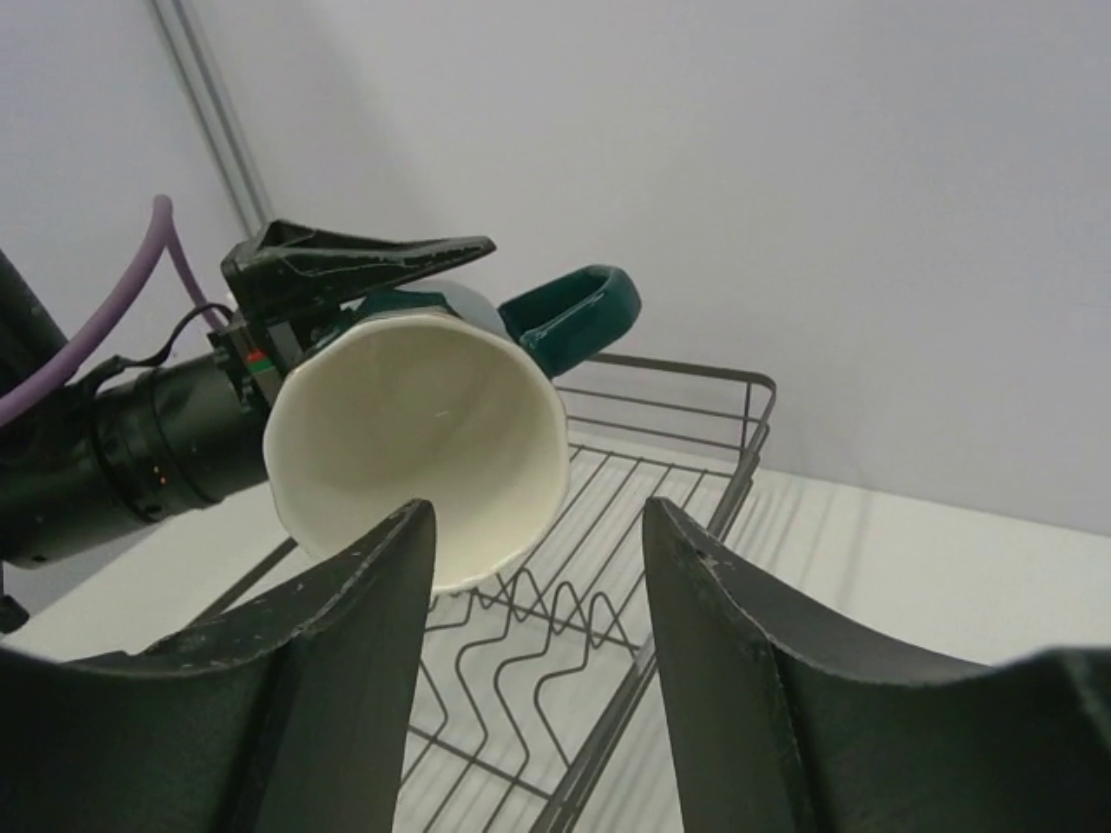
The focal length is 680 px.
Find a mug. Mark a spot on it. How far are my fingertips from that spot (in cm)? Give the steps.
Where the fingertips would meet: pixel (538, 514), depth ≈ 14.9 cm
Mug: pixel (426, 400), depth ≈ 20.6 cm
Forward = object depth - fingertip depth = 20.6 - 14.9 = 5.7 cm
Right of the fingertips ≈ -3.5 cm
Down from the fingertips ≈ -2.7 cm
Distance = sqrt(forward^2 + right^2 + down^2) = sqrt(5.7^2 + (-3.5)^2 + (-2.7)^2) = 7.2 cm
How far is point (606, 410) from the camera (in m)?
0.669
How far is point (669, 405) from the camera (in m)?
0.622
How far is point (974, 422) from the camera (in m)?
0.489
